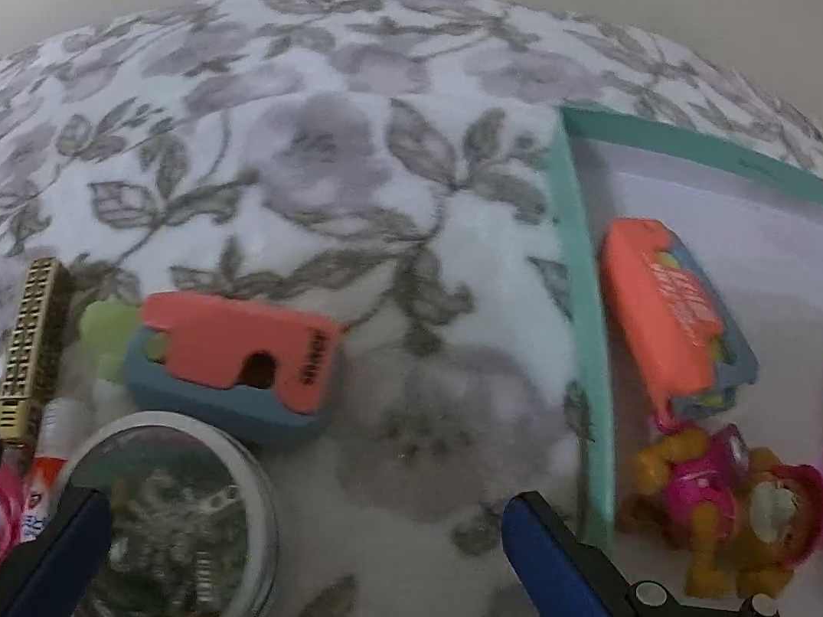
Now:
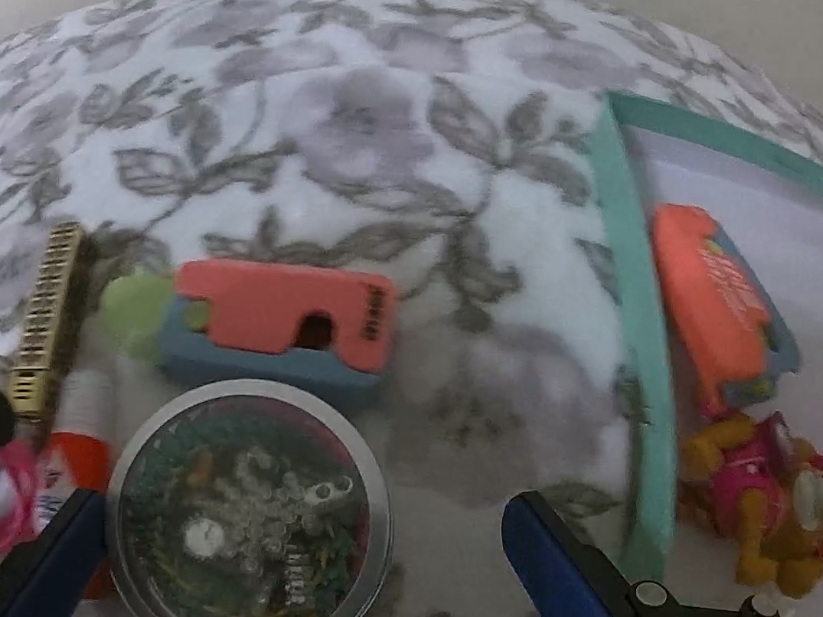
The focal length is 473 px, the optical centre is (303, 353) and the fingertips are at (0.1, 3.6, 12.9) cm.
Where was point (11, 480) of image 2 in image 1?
out of view
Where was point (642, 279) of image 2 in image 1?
[590, 297]
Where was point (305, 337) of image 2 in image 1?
[250, 375]
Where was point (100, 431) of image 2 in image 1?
[77, 454]
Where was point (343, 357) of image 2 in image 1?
[282, 398]
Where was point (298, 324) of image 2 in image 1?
[245, 363]
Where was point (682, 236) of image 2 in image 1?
[633, 251]
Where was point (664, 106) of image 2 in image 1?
[623, 117]
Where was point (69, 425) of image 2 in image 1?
[49, 450]
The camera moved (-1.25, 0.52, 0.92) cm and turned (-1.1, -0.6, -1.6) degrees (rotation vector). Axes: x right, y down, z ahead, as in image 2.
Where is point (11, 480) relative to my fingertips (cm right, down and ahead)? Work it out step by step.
In image 1: out of view, so can't triangulate
Depth by eye ≈ 12.6 cm
Right of the camera ≈ -9.3 cm
Down from the camera ≈ 4.0 cm
From the fingertips = (right, down, depth) - fingertips = (-9.3, 4.0, 12.6) - (0.1, 3.6, 12.9) = (-9.4, 0.4, -0.3) cm
Would the fingertips close on that exact spot? no
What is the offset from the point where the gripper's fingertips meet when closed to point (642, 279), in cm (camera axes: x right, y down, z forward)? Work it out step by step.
In image 1: (590, 297)
Lens distortion: too large to triangulate
Depth by eye ≈ 11.0 cm
Right of the camera ≈ 9.8 cm
Down from the camera ≈ -2.1 cm
From the fingertips = (right, down, depth) - fingertips = (9.8, -2.1, 11.0) - (0.1, 3.6, 12.9) = (9.7, -5.7, -1.9) cm
Would the fingertips close on that exact spot? no
